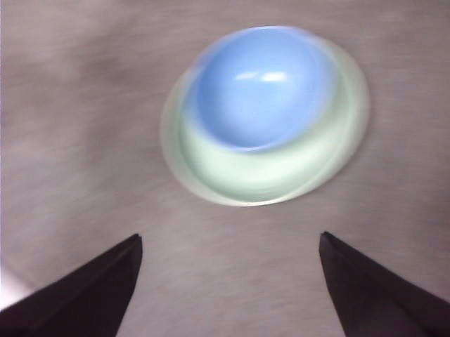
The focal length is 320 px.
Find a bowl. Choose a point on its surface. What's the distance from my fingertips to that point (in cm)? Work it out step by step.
Where the fingertips would meet: at (233, 243), depth ≈ 12.3 cm
Bowl: at (260, 87), depth ≈ 36.9 cm
Forward = object depth - fingertip depth = 36.9 - 12.3 = 24.6 cm
Right of the fingertips ≈ 3.4 cm
Down from the fingertips ≈ -12.3 cm
Total distance = sqrt(forward^2 + right^2 + down^2) = sqrt(24.6^2 + 3.4^2 + (-12.3)^2) = 27.7 cm
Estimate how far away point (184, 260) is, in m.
0.322
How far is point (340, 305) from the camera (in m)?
0.104
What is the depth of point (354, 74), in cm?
35.0
